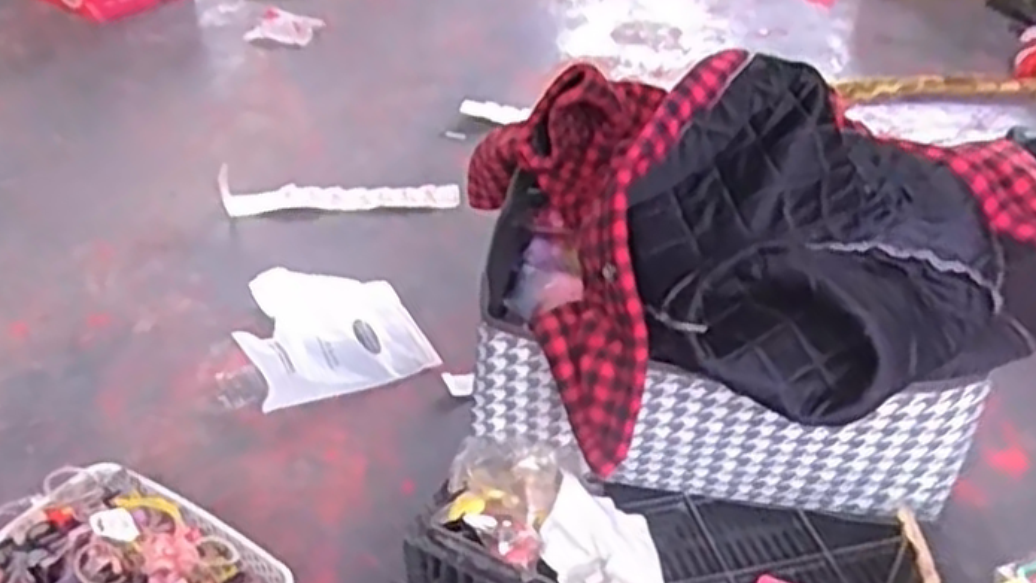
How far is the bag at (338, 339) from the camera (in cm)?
137.1
